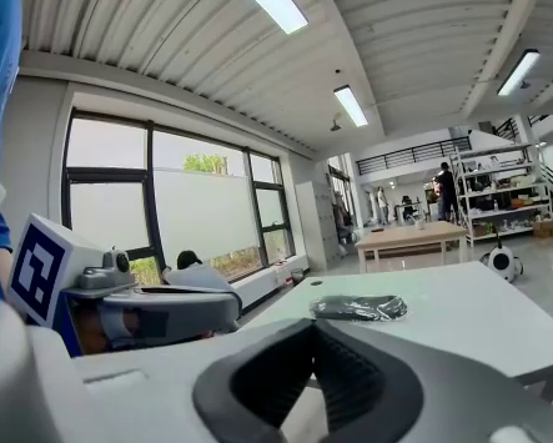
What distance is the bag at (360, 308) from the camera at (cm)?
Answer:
43.9
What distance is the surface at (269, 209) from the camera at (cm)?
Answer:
373.7
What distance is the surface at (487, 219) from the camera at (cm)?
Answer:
227.3
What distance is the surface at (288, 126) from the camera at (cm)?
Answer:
342.7
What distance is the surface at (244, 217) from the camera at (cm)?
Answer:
318.5
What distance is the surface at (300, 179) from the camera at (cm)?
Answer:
415.8
